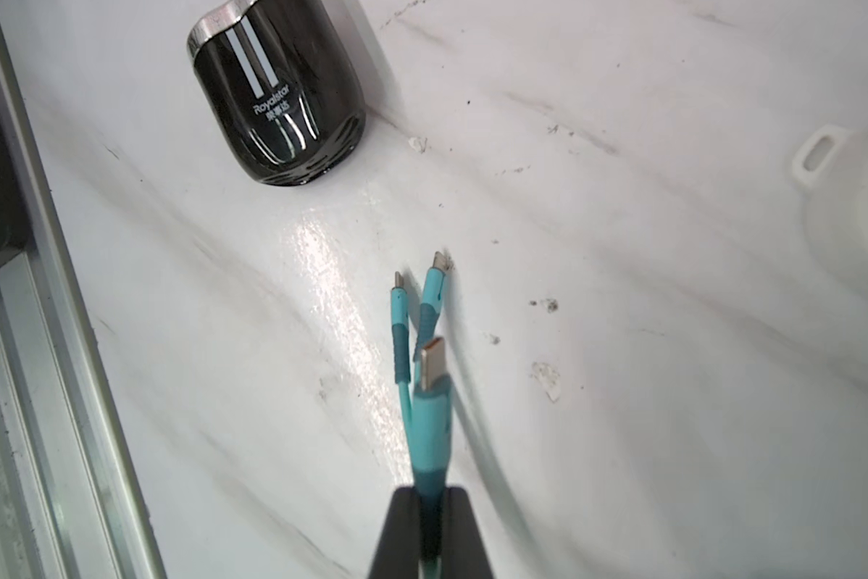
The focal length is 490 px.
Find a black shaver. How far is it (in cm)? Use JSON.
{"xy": [272, 64], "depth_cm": 17.1}
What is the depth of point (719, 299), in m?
0.157
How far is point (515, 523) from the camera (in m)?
0.169
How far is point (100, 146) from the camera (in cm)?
23.1
